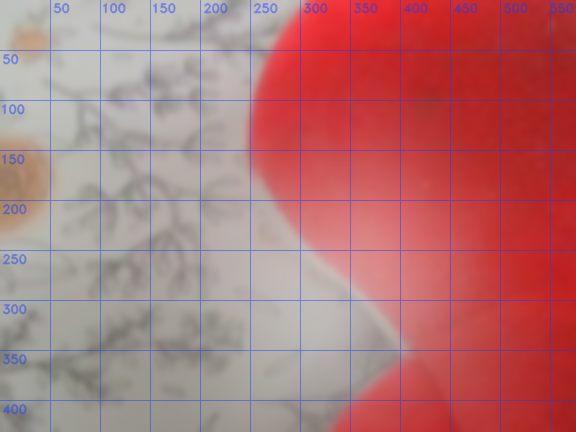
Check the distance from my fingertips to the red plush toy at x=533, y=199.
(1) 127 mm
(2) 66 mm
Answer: (2) 66 mm
